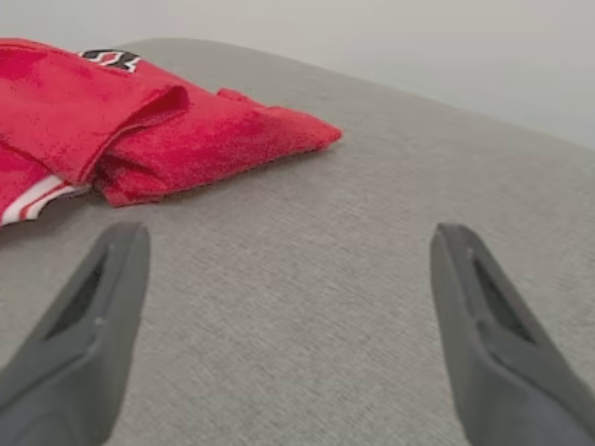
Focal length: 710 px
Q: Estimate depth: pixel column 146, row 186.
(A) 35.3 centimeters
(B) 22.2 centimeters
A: A
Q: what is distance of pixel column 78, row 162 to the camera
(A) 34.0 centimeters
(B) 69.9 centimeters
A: A
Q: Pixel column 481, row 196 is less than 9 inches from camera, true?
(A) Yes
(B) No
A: B
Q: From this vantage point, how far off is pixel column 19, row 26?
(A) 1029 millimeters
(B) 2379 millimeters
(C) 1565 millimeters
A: A
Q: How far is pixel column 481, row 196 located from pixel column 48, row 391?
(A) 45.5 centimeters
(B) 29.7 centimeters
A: B
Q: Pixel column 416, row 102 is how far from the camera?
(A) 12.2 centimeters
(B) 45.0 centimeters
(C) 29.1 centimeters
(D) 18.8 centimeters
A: B
